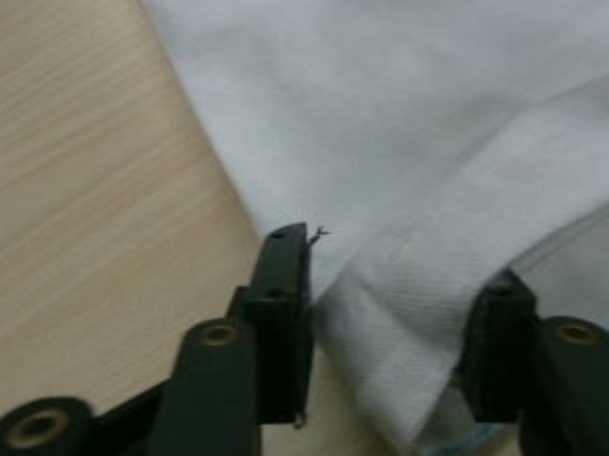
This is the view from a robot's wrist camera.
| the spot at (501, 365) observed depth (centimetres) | 7 |
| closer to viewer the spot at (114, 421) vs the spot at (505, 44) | spot at (114, 421) |
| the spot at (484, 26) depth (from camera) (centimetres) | 16 |
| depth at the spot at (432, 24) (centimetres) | 17 |
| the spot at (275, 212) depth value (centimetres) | 14 |
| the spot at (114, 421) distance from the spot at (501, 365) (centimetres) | 6 |
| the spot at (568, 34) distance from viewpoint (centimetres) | 16 |
